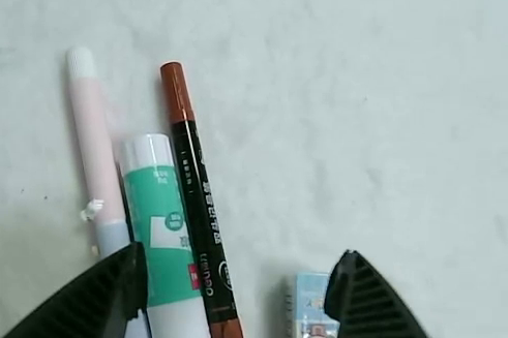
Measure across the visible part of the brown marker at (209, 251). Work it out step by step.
Actual size ~ 1.1 cm
Edge pixels: (193, 255), (223, 249)
Size in the image = sqrt((223 - 193)**2 + (255 - 249)**2) = 31 px
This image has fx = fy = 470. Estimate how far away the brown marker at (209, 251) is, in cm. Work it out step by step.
Depth = focal length * actual size / size in the image = 470 * 1.1 / 31 = 16.7 cm
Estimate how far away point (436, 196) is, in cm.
18.8
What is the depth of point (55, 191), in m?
0.18
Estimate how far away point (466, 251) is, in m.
0.18
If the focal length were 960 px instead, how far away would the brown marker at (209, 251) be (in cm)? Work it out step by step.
Depth = focal length * actual size / size in the image = 960 * 1.1 / 31 = 34.1 cm
